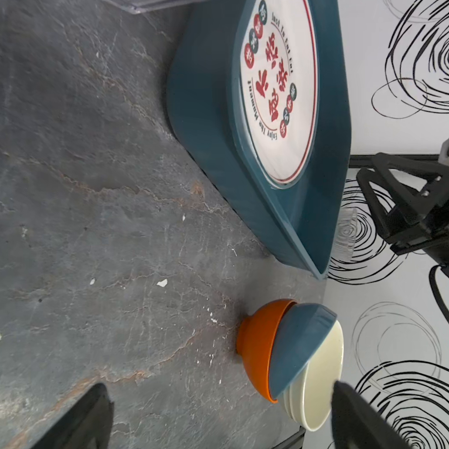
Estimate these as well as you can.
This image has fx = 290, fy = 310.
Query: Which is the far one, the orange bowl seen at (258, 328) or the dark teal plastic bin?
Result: orange bowl
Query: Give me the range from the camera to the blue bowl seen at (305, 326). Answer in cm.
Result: 31.0
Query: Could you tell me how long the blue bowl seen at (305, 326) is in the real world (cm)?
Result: 9.1
